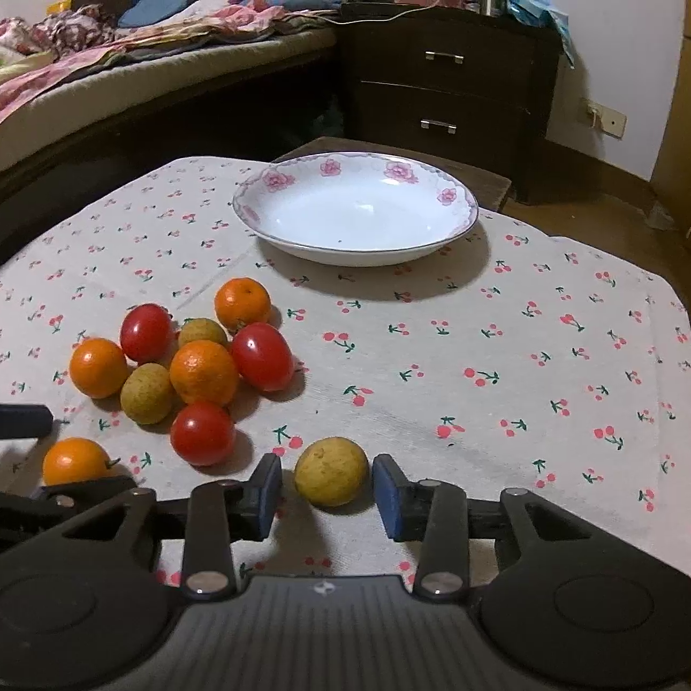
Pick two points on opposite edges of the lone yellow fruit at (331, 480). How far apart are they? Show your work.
True size ≈ 2.9 cm
Edges: (326, 438), (335, 508)
Size in pixels = √((335 − 326)² + (508 − 438)²) = 71 px
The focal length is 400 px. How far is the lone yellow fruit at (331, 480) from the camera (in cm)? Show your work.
Depth = focal length × true size / size in pixels = 400 × 2.9 / 71 = 16.3 cm
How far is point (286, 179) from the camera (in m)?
0.33
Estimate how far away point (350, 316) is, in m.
0.24
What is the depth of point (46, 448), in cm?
17.8
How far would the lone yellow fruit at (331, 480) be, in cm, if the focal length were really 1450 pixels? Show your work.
Depth = focal length × true size / size in pixels = 1450 × 2.9 / 71 = 59.2 cm
